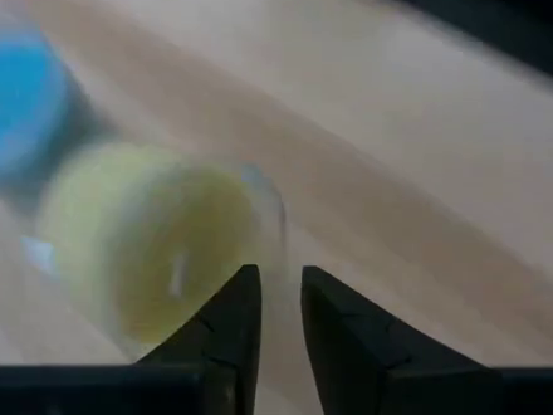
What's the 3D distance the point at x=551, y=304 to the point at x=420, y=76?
About 93 millimetres.
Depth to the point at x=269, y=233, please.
That's 142 millimetres.
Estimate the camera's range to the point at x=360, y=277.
137 millimetres.
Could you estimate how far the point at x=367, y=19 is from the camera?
It's 177 millimetres away.
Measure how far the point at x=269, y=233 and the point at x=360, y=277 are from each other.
34 millimetres or so.
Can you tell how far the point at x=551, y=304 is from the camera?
I'd say 132 millimetres.
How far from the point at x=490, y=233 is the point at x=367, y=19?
Around 101 millimetres, point to point.
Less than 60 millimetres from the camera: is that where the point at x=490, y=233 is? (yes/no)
No.
